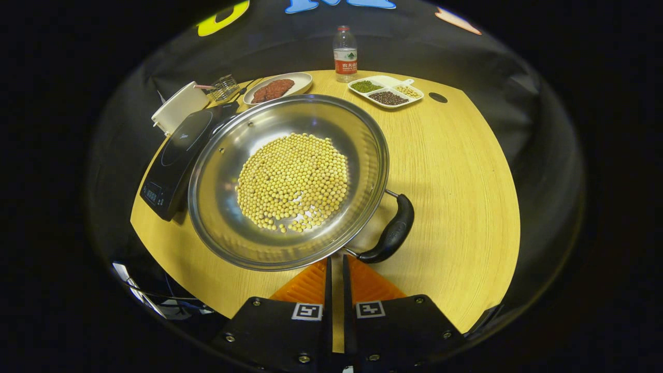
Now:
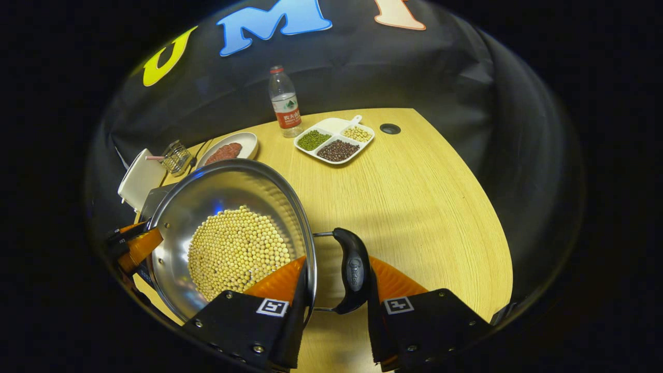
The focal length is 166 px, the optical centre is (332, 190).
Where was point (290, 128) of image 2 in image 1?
[345, 75]
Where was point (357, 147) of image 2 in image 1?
[406, 100]
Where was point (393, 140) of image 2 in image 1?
[439, 105]
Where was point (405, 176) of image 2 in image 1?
[445, 134]
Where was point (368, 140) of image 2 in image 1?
[416, 98]
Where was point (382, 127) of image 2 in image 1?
[431, 94]
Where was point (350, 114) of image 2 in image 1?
[403, 77]
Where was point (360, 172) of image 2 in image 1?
[405, 119]
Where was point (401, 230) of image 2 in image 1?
[434, 174]
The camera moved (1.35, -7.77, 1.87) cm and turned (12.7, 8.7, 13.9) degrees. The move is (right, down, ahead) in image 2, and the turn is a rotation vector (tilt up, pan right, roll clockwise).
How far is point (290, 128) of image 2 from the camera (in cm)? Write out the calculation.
Match in image 1: (345, 75)
Lens distortion: too large to triangulate
Estimated depth ≈ 39.2 cm
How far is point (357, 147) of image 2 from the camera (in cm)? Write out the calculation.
Match in image 1: (406, 100)
Lens distortion: too large to triangulate
Estimated depth ≈ 33.2 cm
